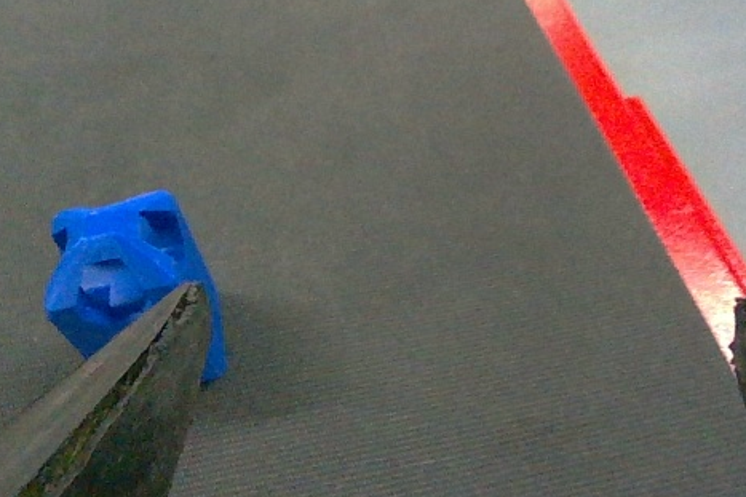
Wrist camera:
The Euclidean distance from the gripper fingertips to the red strip at 714,274 is 26 centimetres.
